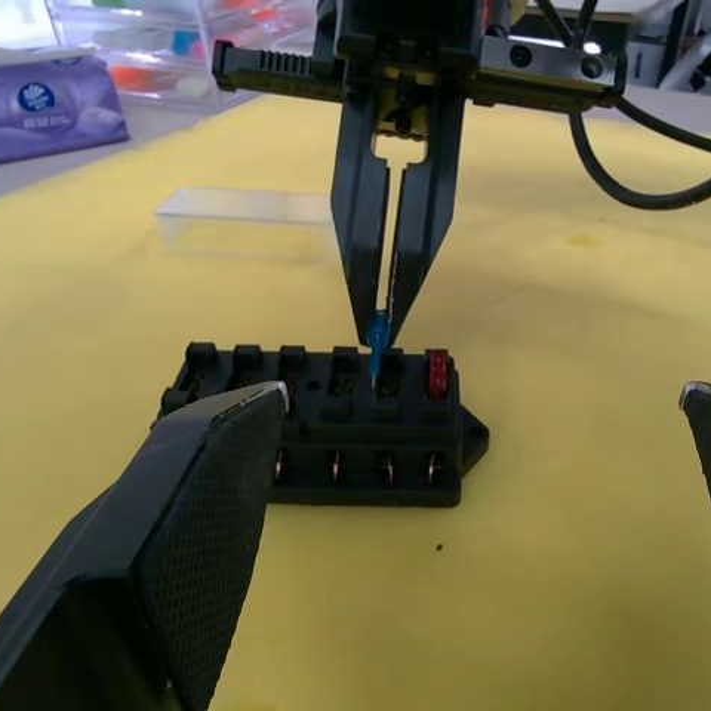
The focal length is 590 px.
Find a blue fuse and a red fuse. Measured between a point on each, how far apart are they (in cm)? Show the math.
Blue fuse: pixel (378, 334), depth ~ 18.5 cm
Red fuse: pixel (437, 381), depth ~ 17.7 cm
Gap across the image ~ 2.4 cm
Depth gap = 18.5 - 17.7 = 0.8 cm
Straight-line distance = sqrt(gap across the image**2 + depth gap**2) = sqrt(2.4**2 + 0.8**2) = 2.5 cm
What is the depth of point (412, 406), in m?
0.18
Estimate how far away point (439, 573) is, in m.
0.16
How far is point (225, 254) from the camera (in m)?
0.30
